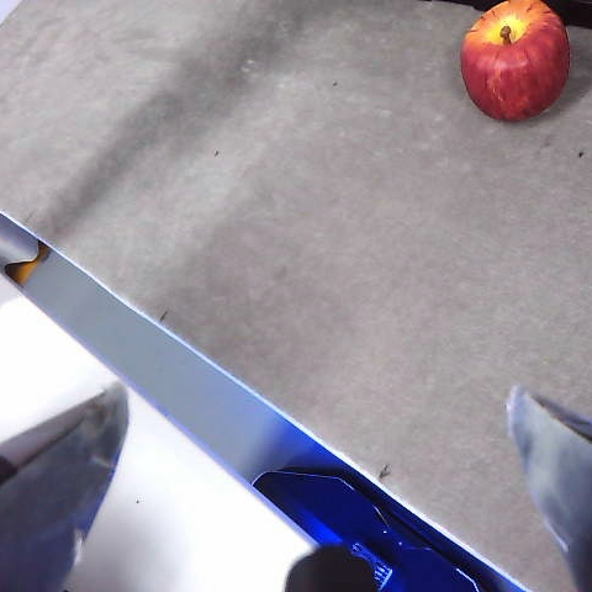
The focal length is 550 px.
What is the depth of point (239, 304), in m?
0.427
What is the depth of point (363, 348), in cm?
37.6
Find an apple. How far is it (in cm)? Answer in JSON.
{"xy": [514, 49], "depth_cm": 35.2}
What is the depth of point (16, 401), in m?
0.462
